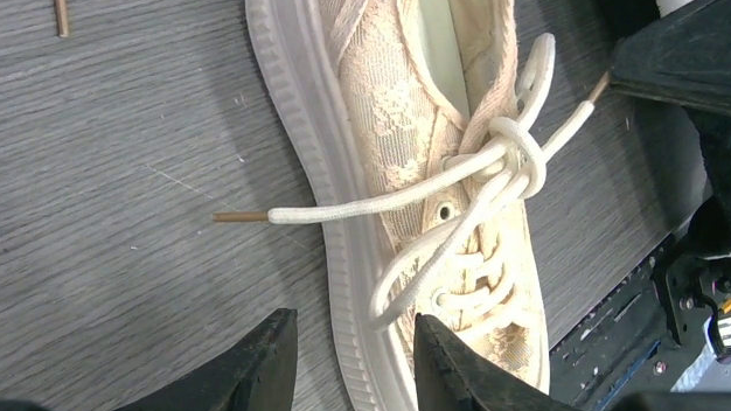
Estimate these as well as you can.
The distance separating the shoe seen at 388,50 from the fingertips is 83 millimetres.
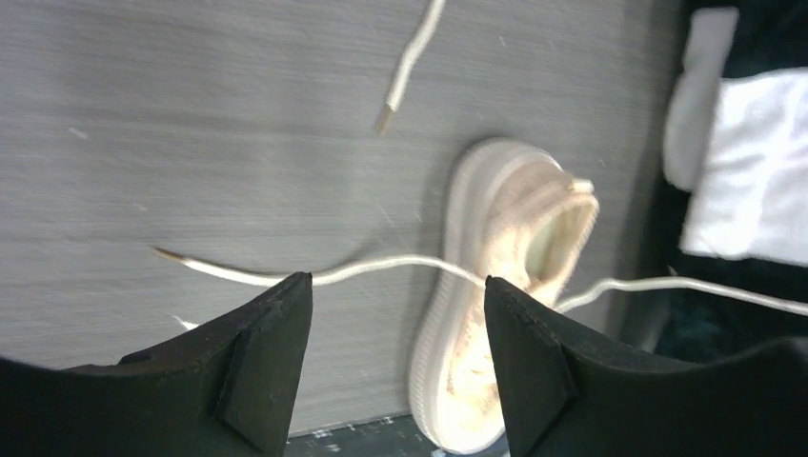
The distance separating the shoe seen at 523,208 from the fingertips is 131 millimetres.
